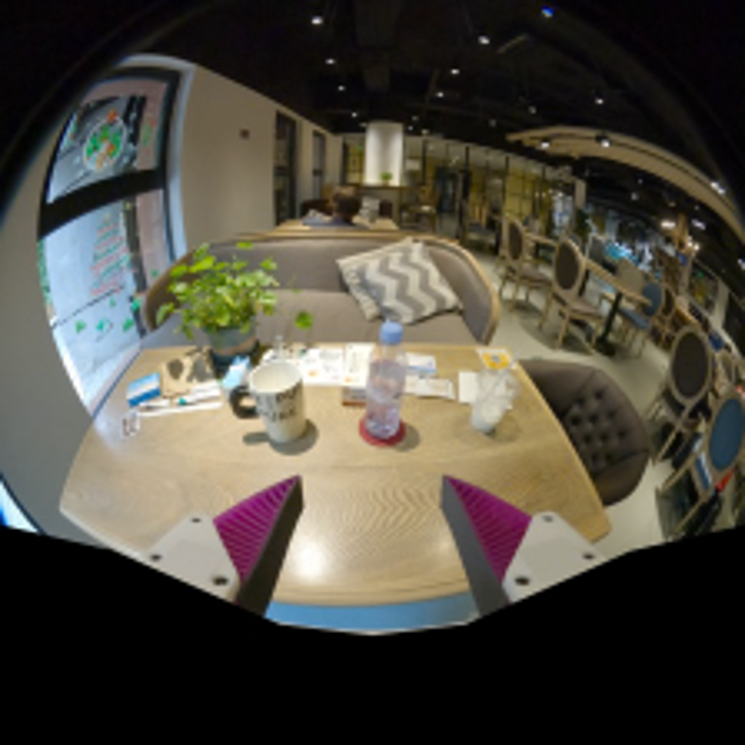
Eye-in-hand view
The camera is 41.9 cm above the table.
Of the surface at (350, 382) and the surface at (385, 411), the surface at (350, 382) is lower.
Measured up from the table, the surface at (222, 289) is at 20.3 cm.
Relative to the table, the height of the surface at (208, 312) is 15.9 cm.
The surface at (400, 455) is 0.0 cm above the table.
